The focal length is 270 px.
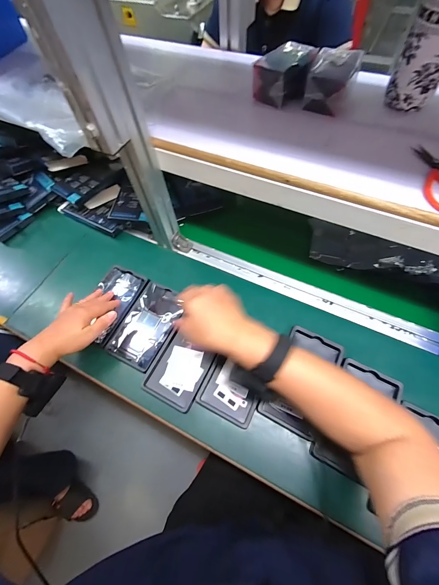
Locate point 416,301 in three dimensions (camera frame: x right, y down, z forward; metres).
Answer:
(0.374, 0.017, 0.507)

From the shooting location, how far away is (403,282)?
1.696 feet

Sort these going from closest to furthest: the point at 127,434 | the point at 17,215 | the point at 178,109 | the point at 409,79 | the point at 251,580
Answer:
1. the point at 251,580
2. the point at 409,79
3. the point at 178,109
4. the point at 17,215
5. the point at 127,434

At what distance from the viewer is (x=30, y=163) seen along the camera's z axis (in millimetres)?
653

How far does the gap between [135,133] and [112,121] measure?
0.142ft

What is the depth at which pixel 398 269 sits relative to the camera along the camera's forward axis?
1.638 ft

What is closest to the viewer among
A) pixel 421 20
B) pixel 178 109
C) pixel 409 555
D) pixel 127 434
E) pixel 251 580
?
pixel 409 555

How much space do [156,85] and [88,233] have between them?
0.340 meters

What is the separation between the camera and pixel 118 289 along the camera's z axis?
537mm

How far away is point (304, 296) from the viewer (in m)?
0.523

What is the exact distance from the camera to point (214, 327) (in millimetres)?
358

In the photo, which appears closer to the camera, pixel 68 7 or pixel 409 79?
pixel 68 7

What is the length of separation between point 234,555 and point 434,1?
645 millimetres

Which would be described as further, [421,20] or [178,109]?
[178,109]

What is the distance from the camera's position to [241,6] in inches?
18.84

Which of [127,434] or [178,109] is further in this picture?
[127,434]

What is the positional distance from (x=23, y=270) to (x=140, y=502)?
94.6 cm

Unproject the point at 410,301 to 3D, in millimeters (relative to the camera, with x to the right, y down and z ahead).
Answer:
(367, 18, 511)

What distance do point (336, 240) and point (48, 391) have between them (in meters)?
0.604

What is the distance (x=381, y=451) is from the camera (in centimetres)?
28.0

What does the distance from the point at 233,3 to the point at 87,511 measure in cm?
142.4

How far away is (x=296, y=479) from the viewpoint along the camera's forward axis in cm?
39.8

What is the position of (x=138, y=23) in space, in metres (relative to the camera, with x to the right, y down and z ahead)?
(-0.271, -0.899, 0.891)
